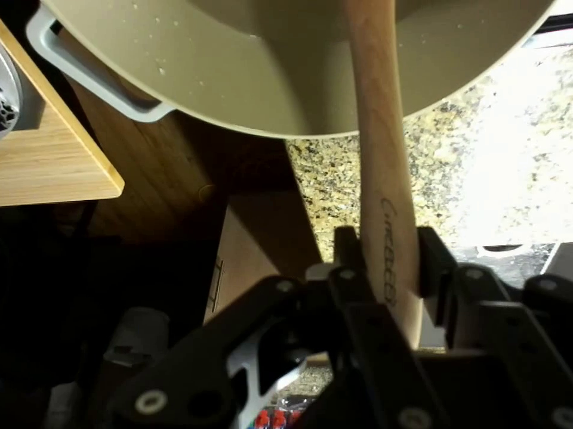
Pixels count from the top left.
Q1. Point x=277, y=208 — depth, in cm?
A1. 180.6cm

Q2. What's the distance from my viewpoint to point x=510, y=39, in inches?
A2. 8.2in

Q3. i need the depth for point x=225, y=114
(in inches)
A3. 10.7in

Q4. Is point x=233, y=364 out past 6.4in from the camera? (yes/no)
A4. no

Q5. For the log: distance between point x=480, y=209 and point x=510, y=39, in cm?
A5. 42.1cm

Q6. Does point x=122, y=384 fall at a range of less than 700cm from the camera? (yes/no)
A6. yes

